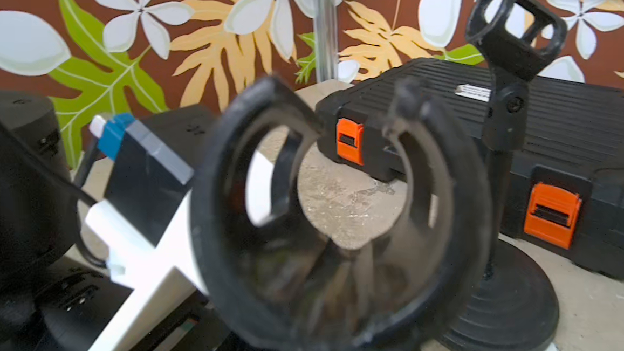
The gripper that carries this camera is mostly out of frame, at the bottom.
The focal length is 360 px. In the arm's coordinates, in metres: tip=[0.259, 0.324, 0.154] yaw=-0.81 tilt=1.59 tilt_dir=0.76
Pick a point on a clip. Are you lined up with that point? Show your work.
Clip: at (330, 325)
Going straight down, the gripper lands at: (342, 348)
Gap right in the image ≈ 0.000 m
Gap up in the image ≈ -0.022 m, ignoring height (the point only appears above the landing spot because of the viewpoint)
Image right, in the arm's axes = (cos(yaw), sin(yaw)) = (cos(-0.81), sin(-0.81)) = (0.689, -0.724)
Image up, in the arm's axes = (-sin(yaw), cos(yaw)) = (0.724, 0.689)
Move = gap right × image right + gap up × image up = 0.000 × (0.689, -0.724) + (-0.022) × (0.724, 0.689) = (-0.016, -0.015) m
New position = tip + move = (0.259, 0.324) + (-0.016, -0.015) = (0.243, 0.309) m
Distance to move = √((-0.016)² + (-0.015)²) = 0.022 m
Lined up (within 0.02 m)? 0.022 ≥ 0.02, so no
